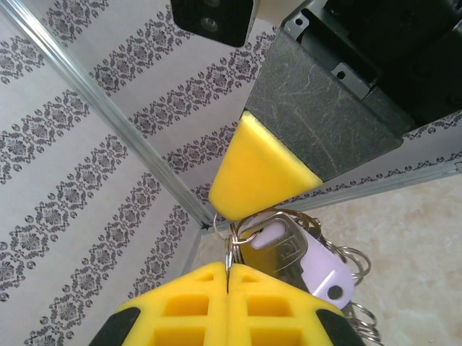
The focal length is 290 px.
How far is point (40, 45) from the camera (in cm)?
61.3
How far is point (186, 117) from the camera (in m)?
0.684
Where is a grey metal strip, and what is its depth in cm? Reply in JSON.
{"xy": [69, 68], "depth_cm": 64.6}
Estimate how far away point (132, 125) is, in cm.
73.4
